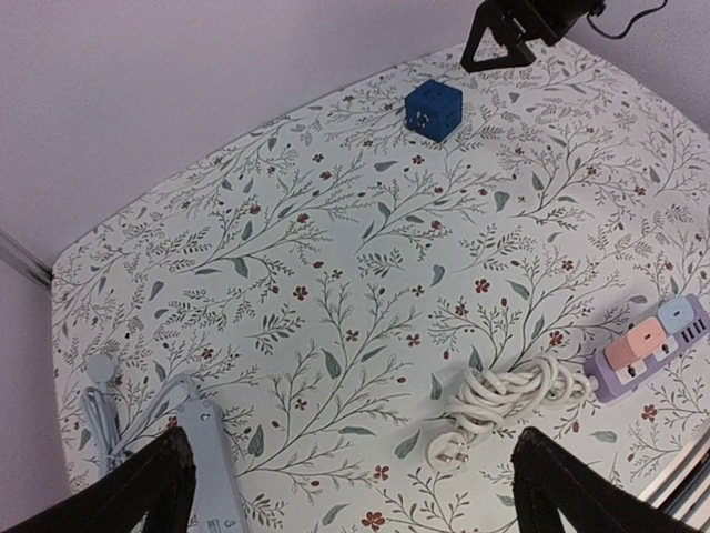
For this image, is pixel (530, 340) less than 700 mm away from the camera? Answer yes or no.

Yes.

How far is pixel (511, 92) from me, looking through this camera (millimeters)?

539 mm.

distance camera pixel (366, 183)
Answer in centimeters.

48.6 cm.

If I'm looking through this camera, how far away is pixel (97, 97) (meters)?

0.421 m.

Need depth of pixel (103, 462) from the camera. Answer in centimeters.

31.2 cm.

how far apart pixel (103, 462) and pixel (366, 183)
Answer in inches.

18.3 in.

